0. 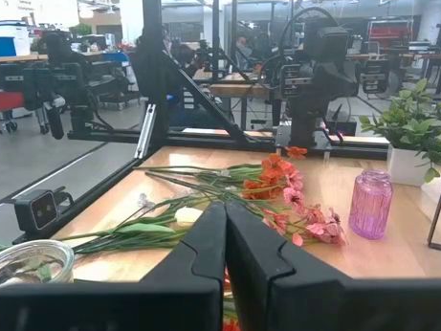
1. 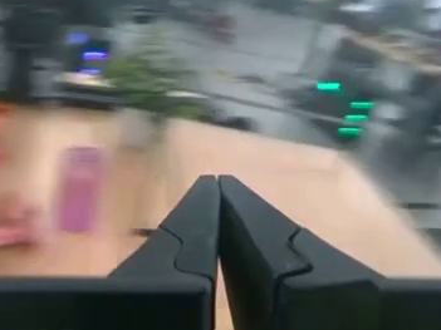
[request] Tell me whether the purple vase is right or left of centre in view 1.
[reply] left
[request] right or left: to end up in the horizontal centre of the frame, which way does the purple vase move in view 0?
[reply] left
